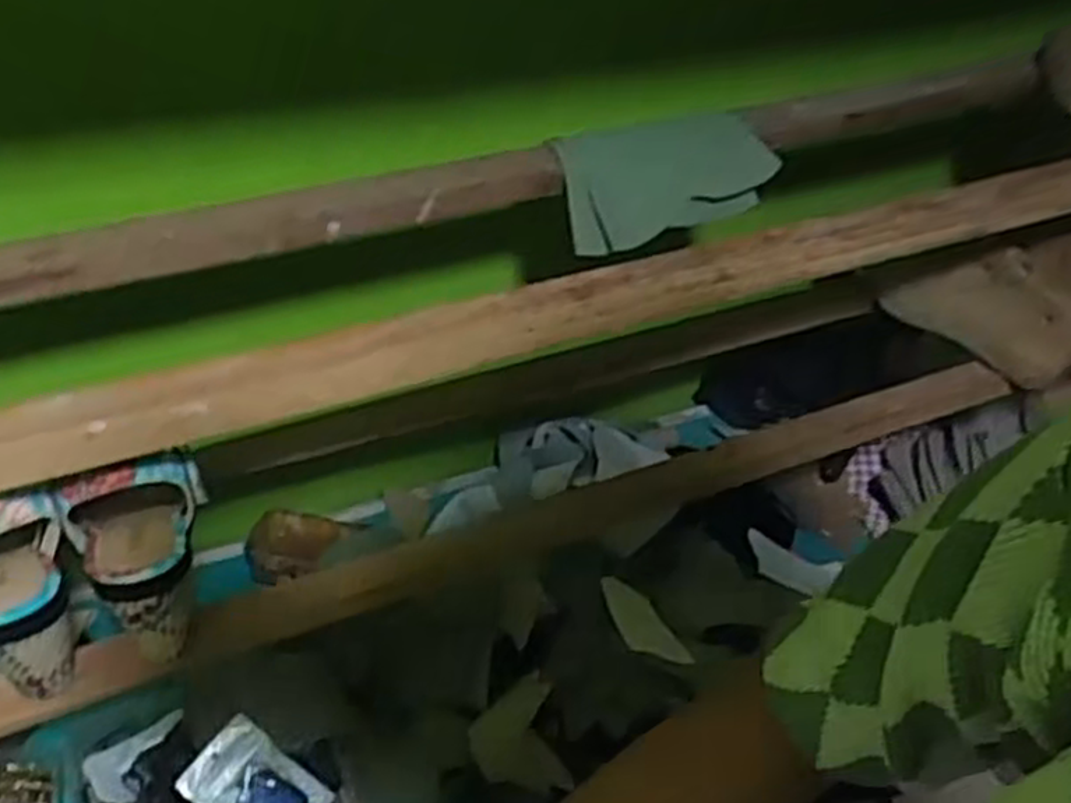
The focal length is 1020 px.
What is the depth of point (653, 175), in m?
0.734
